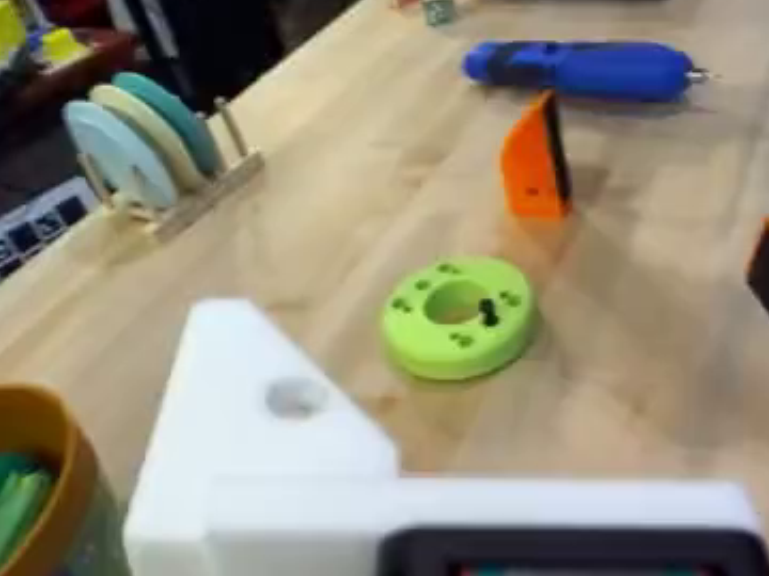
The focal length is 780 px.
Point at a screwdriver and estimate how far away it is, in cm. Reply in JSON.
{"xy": [646, 71], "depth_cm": 58.6}
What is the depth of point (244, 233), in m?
0.614
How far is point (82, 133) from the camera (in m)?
0.622
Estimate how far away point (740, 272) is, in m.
0.434
